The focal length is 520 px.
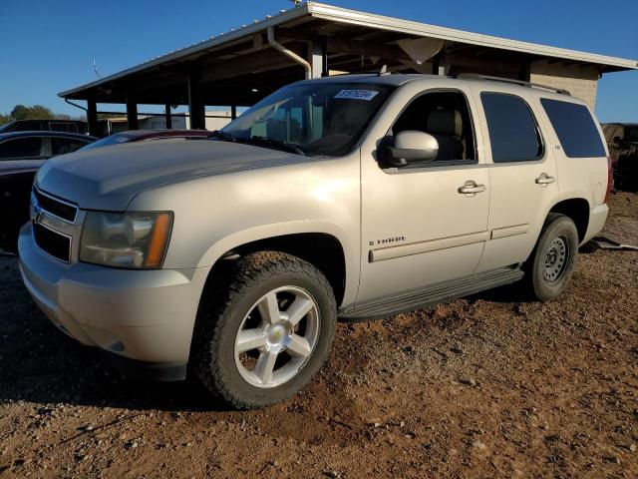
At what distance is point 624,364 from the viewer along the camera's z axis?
3.67 metres

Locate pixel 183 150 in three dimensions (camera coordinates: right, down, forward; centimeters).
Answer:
(-83, -55, 321)

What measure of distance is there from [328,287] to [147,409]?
1217 mm

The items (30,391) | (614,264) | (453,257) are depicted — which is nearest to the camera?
(30,391)

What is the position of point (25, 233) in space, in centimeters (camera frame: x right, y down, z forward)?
(-187, -4, 332)

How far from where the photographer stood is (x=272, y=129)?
379cm

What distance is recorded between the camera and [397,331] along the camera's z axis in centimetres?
411

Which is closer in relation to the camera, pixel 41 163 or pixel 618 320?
pixel 618 320

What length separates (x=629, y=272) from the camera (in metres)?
6.00

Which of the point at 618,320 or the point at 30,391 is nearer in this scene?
the point at 30,391

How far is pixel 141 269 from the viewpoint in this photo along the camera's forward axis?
2.43 meters

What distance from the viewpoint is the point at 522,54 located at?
12.5 meters

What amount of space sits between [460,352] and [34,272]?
9.23ft

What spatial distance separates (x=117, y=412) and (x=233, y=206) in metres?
1.33

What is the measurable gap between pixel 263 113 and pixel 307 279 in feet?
5.62

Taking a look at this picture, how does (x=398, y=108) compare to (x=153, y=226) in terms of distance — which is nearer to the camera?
(x=153, y=226)

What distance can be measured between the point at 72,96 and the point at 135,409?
24.2 metres

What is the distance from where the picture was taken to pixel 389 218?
127 inches

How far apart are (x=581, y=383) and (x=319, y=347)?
1738mm

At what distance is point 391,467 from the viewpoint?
8.04 ft

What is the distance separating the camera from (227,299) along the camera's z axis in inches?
104

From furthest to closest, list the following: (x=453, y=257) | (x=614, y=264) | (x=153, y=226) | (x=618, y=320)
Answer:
1. (x=614, y=264)
2. (x=618, y=320)
3. (x=453, y=257)
4. (x=153, y=226)

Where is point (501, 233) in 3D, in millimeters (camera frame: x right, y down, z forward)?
(1418, -50, 4027)
